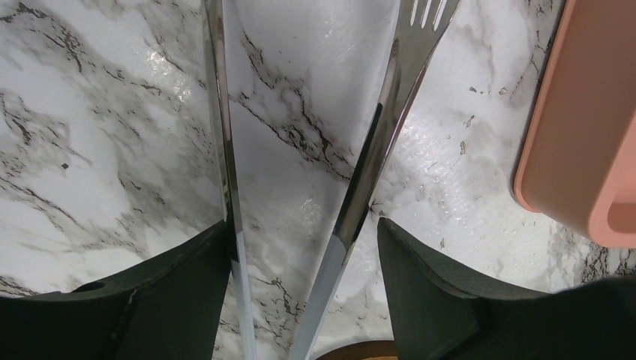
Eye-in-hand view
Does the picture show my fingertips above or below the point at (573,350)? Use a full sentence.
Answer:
In the picture, the fingertips are above the point at (573,350).
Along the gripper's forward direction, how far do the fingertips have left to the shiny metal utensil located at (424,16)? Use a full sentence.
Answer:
The fingertips would draw level with the shiny metal utensil located at (424,16) after a forward move of 1.7 in.
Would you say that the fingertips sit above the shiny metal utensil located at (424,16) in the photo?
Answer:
No.
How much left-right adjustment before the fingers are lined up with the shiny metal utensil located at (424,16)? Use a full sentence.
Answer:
Seen from the wrist camera, the shiny metal utensil located at (424,16) is offset from the fingertips by 1.8 in right.
